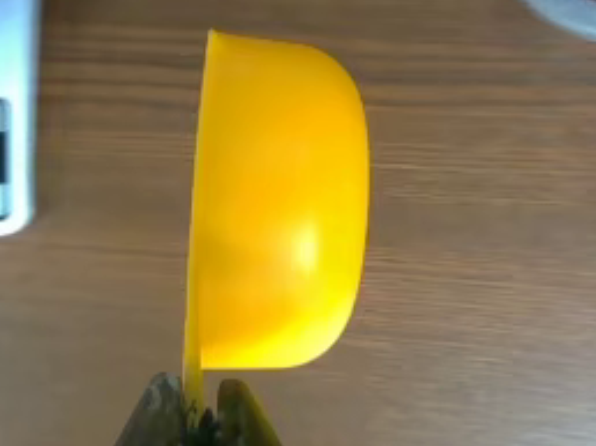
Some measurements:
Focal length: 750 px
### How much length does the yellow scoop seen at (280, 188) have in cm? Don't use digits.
Five centimetres

